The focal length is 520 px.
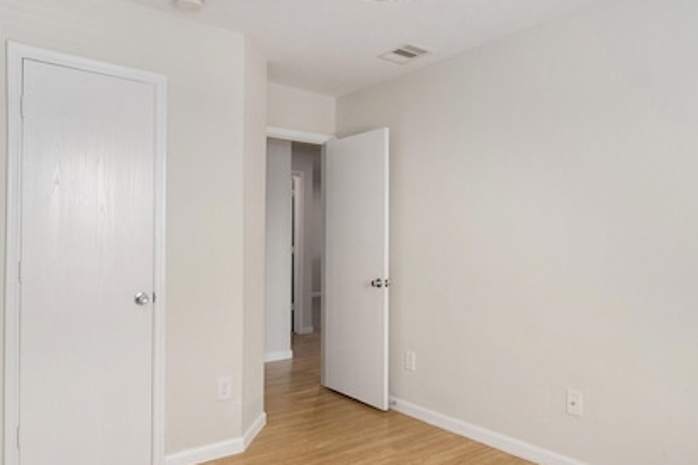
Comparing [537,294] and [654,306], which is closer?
[654,306]

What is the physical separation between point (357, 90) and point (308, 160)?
2.74 meters

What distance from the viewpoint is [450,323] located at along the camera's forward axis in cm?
352

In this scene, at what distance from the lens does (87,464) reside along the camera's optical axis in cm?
252

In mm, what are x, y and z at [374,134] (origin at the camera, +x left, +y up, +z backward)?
(-187, 725, -3879)

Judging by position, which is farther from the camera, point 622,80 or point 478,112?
point 478,112

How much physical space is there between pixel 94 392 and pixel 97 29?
1.84 metres

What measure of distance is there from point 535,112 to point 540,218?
618 mm

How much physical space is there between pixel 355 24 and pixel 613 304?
81.6 inches

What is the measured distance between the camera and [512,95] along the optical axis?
126 inches

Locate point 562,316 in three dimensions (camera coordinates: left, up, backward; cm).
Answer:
(-119, -47, -290)

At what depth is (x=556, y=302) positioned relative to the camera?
2935 mm

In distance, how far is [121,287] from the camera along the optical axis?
104 inches

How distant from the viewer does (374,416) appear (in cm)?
371

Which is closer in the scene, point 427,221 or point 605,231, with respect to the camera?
point 605,231

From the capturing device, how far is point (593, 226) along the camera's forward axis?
2.78 m

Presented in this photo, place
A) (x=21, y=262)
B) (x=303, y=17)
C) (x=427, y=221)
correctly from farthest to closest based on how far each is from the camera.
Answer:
(x=427, y=221), (x=303, y=17), (x=21, y=262)

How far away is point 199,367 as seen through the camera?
2.92 m

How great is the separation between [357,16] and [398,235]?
1650 millimetres

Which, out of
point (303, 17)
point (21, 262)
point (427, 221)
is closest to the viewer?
point (21, 262)

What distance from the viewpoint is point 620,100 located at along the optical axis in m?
2.69

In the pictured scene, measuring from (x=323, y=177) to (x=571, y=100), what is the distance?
2118 mm

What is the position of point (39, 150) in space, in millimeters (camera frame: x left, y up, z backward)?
(1472, 390, -2427)
